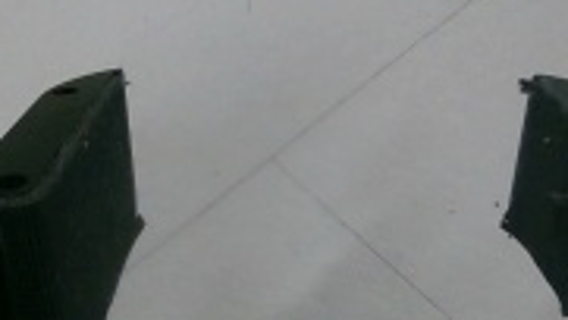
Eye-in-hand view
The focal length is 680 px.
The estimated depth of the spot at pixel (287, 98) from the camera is 0.176 metres.
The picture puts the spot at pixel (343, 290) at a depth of 0.145 metres.
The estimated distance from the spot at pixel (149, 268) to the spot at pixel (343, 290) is 0.044 metres.
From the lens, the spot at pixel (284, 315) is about 0.143 metres away.
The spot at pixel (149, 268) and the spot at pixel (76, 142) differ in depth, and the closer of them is the spot at pixel (76, 142).
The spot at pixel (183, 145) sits 0.170 metres from the camera.
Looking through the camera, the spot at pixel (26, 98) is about 0.181 metres away.
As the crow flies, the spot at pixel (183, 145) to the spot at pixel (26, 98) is 0.047 metres.
